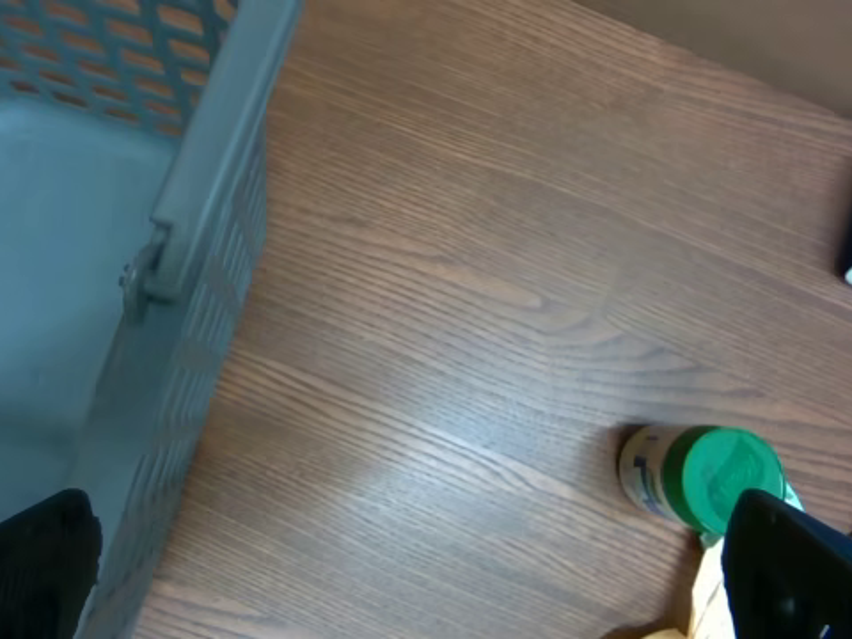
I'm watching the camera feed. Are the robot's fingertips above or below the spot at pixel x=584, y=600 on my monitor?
The robot's fingertips appear above the spot at pixel x=584, y=600 in the picture.
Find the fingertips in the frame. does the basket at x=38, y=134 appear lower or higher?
In the frame, the basket at x=38, y=134 appears higher than the fingertips.
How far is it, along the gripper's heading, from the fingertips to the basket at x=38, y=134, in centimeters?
It's 36.9 centimeters.
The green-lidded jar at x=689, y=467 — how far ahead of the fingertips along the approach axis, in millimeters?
157 millimeters forward.
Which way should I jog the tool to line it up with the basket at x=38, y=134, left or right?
Left!
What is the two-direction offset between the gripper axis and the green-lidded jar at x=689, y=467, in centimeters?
Shift 15.6 centimeters to the right and 12.2 centimeters down.
